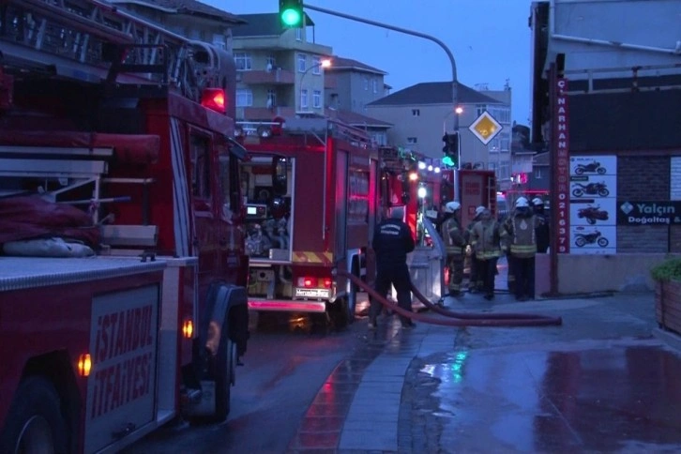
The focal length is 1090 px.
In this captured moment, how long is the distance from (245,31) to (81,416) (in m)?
64.5

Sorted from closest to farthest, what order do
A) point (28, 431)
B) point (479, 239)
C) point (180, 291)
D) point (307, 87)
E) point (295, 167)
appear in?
point (28, 431) → point (180, 291) → point (295, 167) → point (479, 239) → point (307, 87)

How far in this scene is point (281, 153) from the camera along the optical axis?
15461mm

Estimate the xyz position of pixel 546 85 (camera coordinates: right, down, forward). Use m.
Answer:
(4.35, -2.98, 22.98)

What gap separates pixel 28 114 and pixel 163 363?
2152 mm

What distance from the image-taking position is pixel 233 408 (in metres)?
10.1

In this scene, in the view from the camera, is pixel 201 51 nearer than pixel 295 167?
Yes

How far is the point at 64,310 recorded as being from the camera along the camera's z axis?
214 inches

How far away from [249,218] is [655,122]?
9.46 m

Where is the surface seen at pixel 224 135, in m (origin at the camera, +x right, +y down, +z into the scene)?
(-1.02, -0.80, 9.57)

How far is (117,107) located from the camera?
7.94 meters

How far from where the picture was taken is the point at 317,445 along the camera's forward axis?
25.9ft

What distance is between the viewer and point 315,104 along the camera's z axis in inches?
2773

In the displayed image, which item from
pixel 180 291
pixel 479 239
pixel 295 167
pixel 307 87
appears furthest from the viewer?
pixel 307 87

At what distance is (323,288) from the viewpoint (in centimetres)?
1548

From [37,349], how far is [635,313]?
1168 cm

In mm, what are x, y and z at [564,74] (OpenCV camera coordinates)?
(3843, -2619, 18703)

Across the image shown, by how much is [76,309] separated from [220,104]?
448cm

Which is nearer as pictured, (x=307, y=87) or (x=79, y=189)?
(x=79, y=189)

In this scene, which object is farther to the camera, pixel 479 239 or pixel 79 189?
pixel 479 239

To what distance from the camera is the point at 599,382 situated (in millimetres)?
10391

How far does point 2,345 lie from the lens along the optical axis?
479 centimetres

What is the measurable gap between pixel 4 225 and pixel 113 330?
1.23 meters
